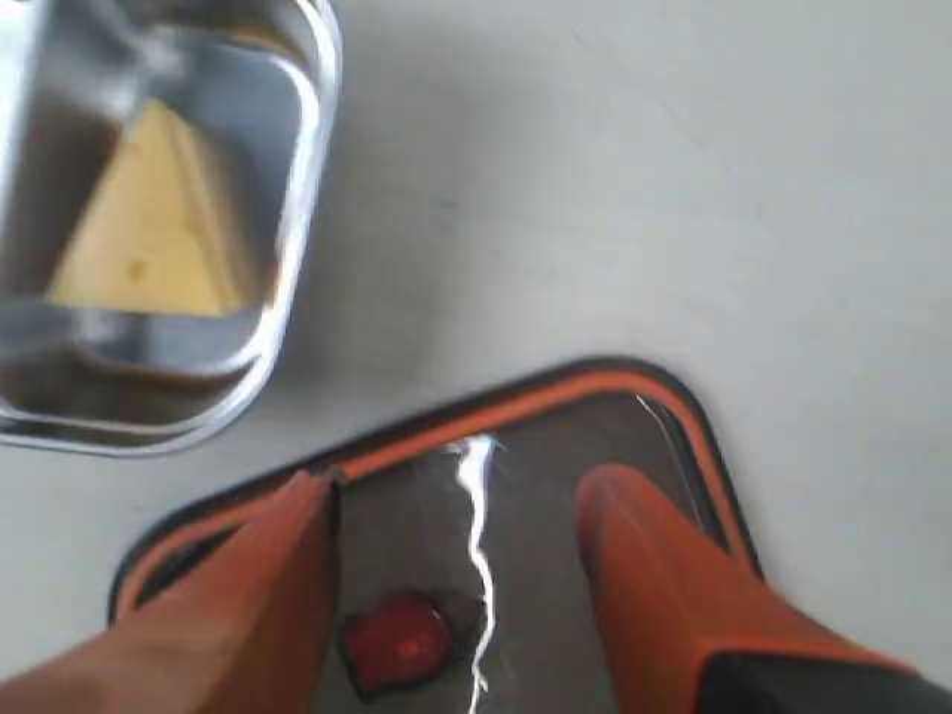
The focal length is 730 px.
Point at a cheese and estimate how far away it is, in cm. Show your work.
Pixel: (156, 246)
Endpoints: (94, 196), (256, 277)
Size in pixels = √((256 - 94)² + (277 - 196)²) = 181 px
Physical size ≈ 5.6 cm
Depth = focal length · physical size / size in pixels = 730 · 5.6 / 181 = 22.6 cm
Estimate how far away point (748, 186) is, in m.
0.274
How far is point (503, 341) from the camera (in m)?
0.268
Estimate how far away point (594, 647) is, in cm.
27.7
